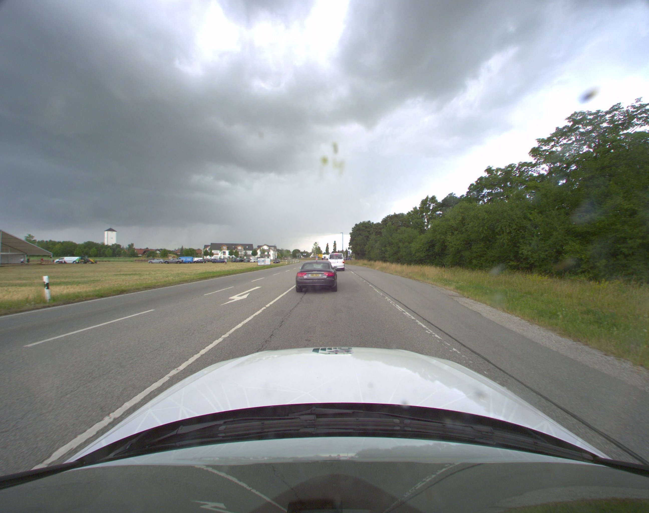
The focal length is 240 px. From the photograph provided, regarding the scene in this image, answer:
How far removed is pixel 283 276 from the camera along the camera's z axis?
19.9 m

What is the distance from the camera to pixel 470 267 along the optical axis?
67.6 ft

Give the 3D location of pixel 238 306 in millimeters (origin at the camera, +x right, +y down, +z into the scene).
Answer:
(-2907, 1635, 7830)

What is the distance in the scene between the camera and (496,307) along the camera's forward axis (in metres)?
7.65

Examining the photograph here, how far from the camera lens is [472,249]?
73.5 ft

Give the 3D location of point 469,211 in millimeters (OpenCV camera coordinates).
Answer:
(13776, -4221, 23851)

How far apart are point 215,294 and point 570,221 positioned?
20375 mm

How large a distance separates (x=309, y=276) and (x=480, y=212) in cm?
1586

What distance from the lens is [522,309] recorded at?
7.11m

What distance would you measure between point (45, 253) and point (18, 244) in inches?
265

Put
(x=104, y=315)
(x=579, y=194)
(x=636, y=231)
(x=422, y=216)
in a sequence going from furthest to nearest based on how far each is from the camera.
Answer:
(x=422, y=216) → (x=579, y=194) → (x=636, y=231) → (x=104, y=315)

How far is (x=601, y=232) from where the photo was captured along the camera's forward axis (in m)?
11.5

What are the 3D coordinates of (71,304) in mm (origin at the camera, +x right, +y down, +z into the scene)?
(-9405, 1777, 8875)

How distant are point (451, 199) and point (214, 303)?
147ft

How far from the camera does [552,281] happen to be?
11.3 meters

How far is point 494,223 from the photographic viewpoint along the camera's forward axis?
17.2 meters

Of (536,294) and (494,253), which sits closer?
(536,294)

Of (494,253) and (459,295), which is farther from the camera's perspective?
(494,253)

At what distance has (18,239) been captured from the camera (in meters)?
55.7

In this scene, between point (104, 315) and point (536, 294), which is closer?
point (104, 315)

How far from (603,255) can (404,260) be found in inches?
912

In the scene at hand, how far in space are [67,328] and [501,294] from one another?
13474 mm

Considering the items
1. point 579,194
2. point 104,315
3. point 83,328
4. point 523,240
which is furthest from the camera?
point 523,240
